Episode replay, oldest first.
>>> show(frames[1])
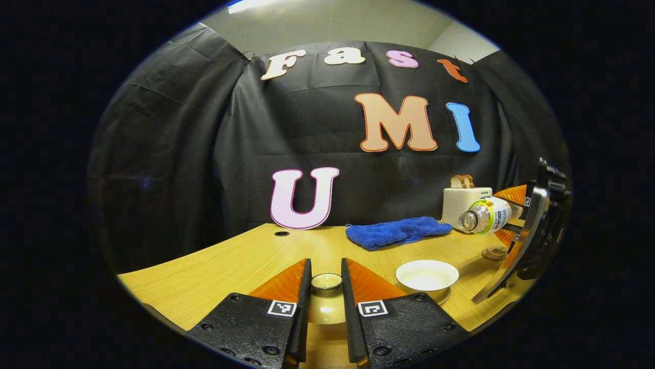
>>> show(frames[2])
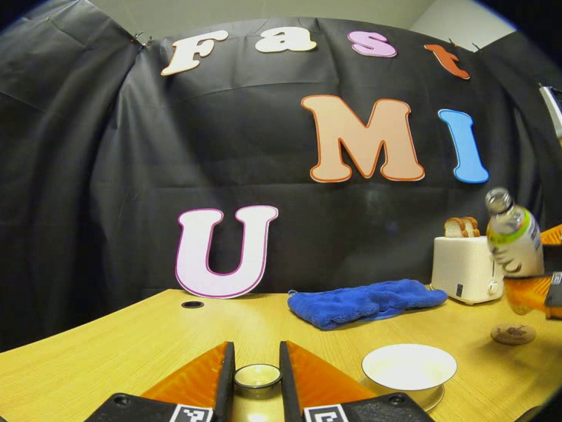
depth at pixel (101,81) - 22.0 inches.
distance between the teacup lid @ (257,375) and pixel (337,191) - 24.4 inches.
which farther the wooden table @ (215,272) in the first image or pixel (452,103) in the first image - Pixel (452,103) in the first image.
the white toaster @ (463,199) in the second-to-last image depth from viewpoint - 15.6 inches.
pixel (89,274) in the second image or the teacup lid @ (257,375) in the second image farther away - Pixel (89,274) in the second image.
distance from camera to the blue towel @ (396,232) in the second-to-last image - 16.0 inches.
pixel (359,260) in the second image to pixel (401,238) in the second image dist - 5.8 inches.
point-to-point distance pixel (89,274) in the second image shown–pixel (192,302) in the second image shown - 12.2 inches.
